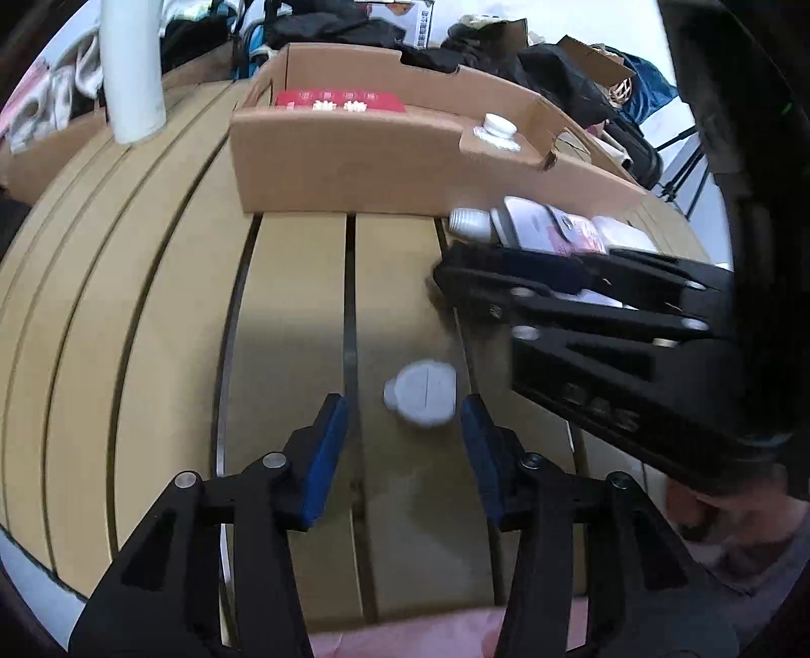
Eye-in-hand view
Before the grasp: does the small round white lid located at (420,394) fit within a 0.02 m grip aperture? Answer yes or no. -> No.
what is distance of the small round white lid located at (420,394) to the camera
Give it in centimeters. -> The small round white lid located at (420,394) sits about 13.1 cm away.
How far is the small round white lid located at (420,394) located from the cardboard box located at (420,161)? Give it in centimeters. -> Just about 12.6 cm.
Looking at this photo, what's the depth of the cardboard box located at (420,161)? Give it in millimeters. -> Depth: 161 mm.
